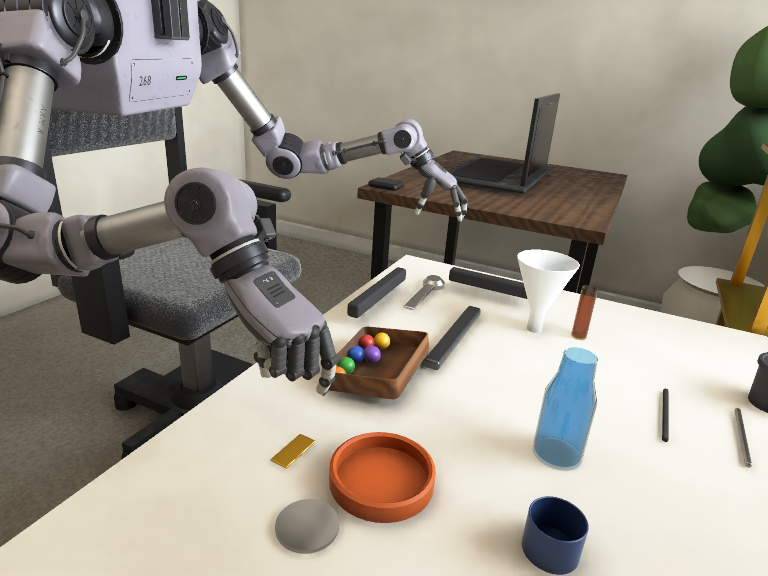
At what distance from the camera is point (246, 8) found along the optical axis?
3.277m

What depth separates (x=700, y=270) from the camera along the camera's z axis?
94.17 inches

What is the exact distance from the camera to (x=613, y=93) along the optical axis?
257.7cm

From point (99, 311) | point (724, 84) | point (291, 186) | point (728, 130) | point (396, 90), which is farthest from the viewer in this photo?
point (291, 186)

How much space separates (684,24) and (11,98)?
2611mm

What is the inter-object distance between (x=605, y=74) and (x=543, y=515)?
2501mm

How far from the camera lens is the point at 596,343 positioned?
100.0 cm

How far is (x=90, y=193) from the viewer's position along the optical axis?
2689mm

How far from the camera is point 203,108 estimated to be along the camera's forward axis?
323.0 cm

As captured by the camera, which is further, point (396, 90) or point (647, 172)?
point (396, 90)

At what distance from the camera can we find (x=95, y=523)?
568 mm

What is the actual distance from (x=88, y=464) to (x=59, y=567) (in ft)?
4.260

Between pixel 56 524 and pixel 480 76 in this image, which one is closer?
pixel 56 524

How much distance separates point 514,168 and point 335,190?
1387 mm

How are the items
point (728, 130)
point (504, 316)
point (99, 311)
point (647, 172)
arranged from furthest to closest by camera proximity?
point (647, 172) > point (728, 130) > point (99, 311) > point (504, 316)

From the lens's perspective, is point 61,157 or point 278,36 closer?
point 61,157

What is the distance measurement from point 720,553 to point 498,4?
2684mm

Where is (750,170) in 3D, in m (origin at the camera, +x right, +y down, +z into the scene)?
(1.337, -0.429, 1.971)

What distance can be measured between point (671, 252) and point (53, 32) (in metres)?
2.730

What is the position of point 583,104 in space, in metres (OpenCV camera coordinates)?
(0.979, -0.900, 2.650)

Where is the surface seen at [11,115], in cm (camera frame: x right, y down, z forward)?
(-49.3, -22.8, 71.4)

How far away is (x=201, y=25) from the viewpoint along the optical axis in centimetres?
110.2

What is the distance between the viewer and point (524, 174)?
6.739 feet
